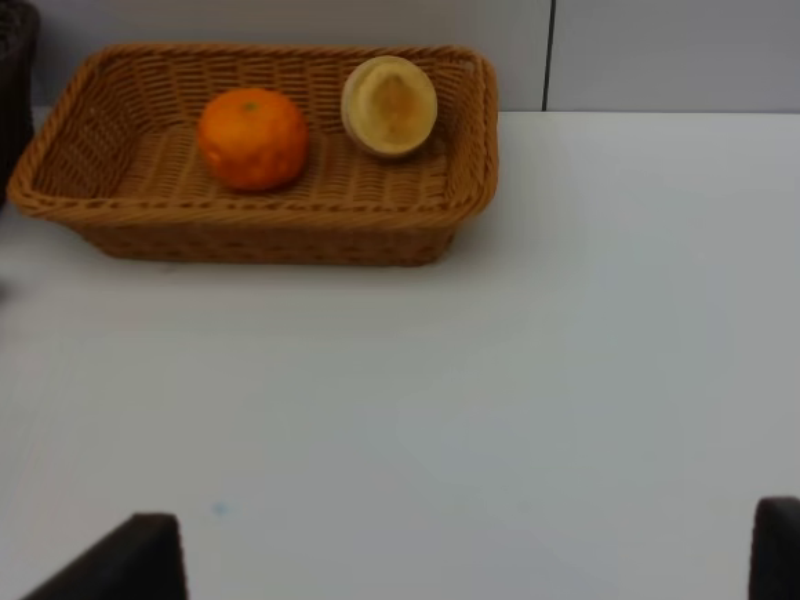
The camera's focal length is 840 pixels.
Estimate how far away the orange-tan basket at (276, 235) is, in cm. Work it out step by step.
True span ≈ 31.6 cm
Edge pixels: (26, 150), (497, 157)
Span in the image = √((497 − 26)² + (157 − 150)²) = 471 px
Distance = focal length × true span ÷ span in the image = 840 × 31.6 ÷ 471 = 56.4 cm
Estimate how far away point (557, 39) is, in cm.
70.2
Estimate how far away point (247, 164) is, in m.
0.613
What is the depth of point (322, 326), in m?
0.552
